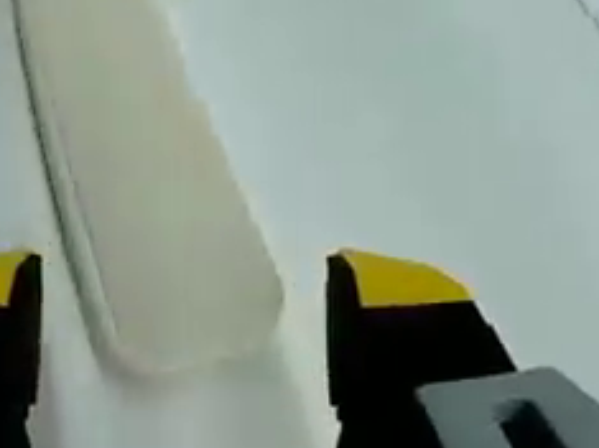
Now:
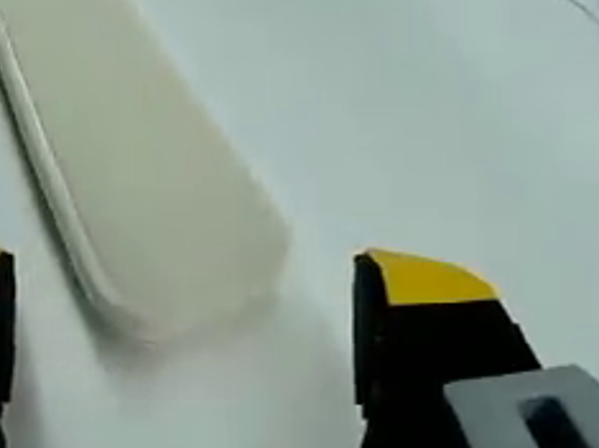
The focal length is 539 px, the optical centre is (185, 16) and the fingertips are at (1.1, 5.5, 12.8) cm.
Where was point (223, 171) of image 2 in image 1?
[224, 215]
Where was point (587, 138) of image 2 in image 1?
[592, 204]
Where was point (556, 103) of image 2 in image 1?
[571, 162]
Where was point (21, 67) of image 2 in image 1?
[46, 82]
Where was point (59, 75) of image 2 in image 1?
[81, 92]
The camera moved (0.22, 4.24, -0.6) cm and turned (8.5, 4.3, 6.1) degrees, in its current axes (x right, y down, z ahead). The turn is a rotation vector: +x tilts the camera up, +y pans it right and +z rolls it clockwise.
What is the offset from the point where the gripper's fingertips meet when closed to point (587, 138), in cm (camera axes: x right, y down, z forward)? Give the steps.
In image 1: (592, 204)
Lens distortion: too large to triangulate
Estimated depth ≈ 20.3 cm
Right of the camera ≈ 19.5 cm
Down from the camera ≈ 5.9 cm
Offset = (right, down, depth) - fingertips = (19.5, 5.9, 20.3) - (1.1, 5.5, 12.8) = (18.4, 0.4, 7.5) cm
If I closed now, would that point be between the fingertips? no
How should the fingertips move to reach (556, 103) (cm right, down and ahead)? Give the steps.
In image 1: (571, 162)
Lens distortion: too large to triangulate
Estimated depth ≈ 22.3 cm
Right of the camera ≈ 18.8 cm
Down from the camera ≈ 4.4 cm
Offset = (right, down, depth) - fingertips = (18.8, 4.4, 22.3) - (1.1, 5.5, 12.8) = (17.7, -1.1, 9.5) cm
If I closed now, would that point be between the fingertips? no
